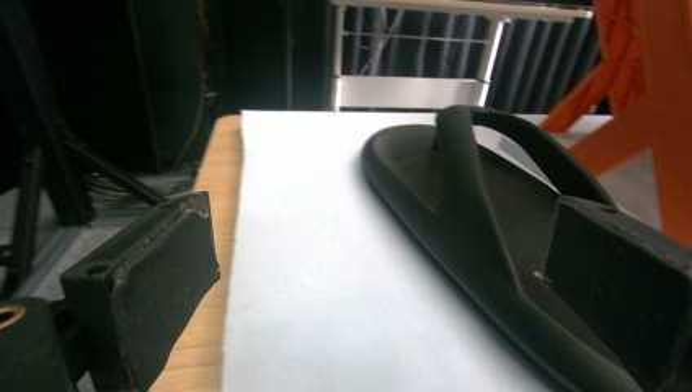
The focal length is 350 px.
Report the depth value at the spot at pixel (598,146). 0.257 m
how much behind the spot at pixel (102,165) is the spot at pixel (444,20) 0.747 m
the orange rack leg at (653,105) further from lens than the spot at pixel (39,200)
Reply YES or NO. NO
From where the camera stands, is the spot at pixel (284,17) or the spot at pixel (377,363) closer? The spot at pixel (377,363)
What's the z-distance of the spot at pixel (394,236) from the camera? 0.222 m
Say how far the spot at pixel (284,17) is from the orange rack leg at (653,105). 1.599 m
